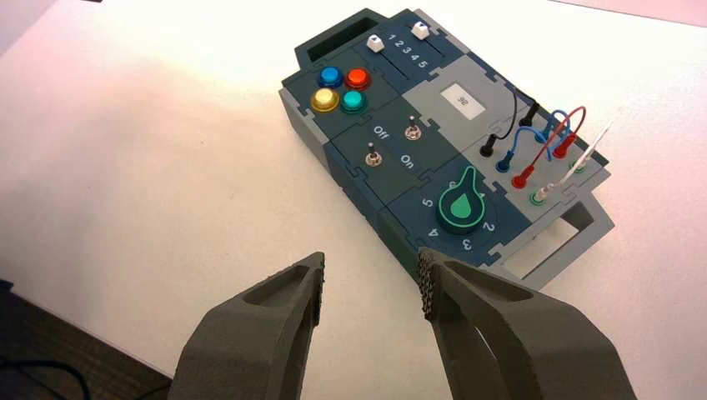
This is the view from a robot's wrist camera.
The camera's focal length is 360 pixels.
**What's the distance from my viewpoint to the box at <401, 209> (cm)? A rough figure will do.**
35 cm

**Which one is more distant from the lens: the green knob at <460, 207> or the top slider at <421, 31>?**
the top slider

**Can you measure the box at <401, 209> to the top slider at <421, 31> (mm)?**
238 mm

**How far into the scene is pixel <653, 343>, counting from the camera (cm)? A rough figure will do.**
36 cm

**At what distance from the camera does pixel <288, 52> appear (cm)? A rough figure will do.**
57 cm

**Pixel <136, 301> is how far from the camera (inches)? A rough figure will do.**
17 in

